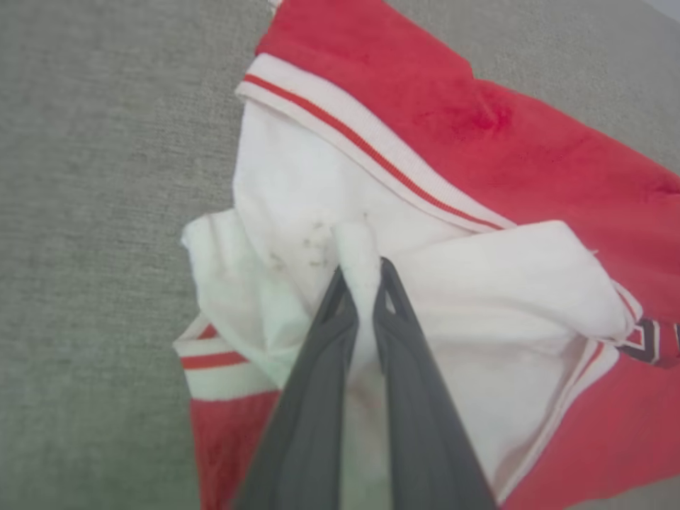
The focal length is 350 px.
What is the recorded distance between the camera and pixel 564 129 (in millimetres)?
155

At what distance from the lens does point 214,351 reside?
109mm

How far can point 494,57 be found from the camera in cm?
18.0

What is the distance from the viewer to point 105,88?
0.413 feet

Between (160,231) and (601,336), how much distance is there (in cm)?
17.0

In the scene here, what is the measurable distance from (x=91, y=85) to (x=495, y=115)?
0.517ft

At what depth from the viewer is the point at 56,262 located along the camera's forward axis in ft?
0.357

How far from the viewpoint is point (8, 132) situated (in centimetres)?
11.5

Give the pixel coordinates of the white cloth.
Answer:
(353, 244)

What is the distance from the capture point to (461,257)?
4.95 inches

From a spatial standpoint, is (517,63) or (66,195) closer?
(66,195)

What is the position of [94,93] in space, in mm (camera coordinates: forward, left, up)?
(125, 84, 56)

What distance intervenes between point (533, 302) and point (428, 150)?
0.239 ft

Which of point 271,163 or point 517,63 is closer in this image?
point 271,163

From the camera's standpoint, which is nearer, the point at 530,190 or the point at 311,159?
the point at 311,159

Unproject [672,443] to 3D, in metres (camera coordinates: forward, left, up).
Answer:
(0.135, -0.146, -0.084)

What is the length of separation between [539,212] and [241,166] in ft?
0.412

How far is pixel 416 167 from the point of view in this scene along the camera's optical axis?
138 millimetres
